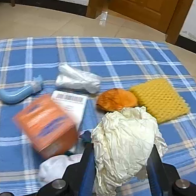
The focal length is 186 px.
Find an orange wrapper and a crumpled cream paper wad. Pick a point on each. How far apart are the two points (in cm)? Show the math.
Orange wrapper: at (116, 99), depth ~ 26.3 cm
Crumpled cream paper wad: at (125, 143), depth ~ 10.5 cm
Offset in the image plane ~ 2.9 cm
Depth offset = 26.3 - 10.5 = 15.8 cm
Straight-line distance = sqrt(offset in the image plane**2 + depth offset**2) = sqrt(2.9**2 + 15.8**2) = 16.1 cm
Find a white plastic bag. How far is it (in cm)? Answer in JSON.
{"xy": [77, 82], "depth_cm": 27.0}
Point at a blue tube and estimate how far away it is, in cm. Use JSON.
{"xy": [20, 91], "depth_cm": 23.6}
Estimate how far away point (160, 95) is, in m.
0.301
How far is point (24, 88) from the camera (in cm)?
24.1
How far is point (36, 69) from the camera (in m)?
0.298
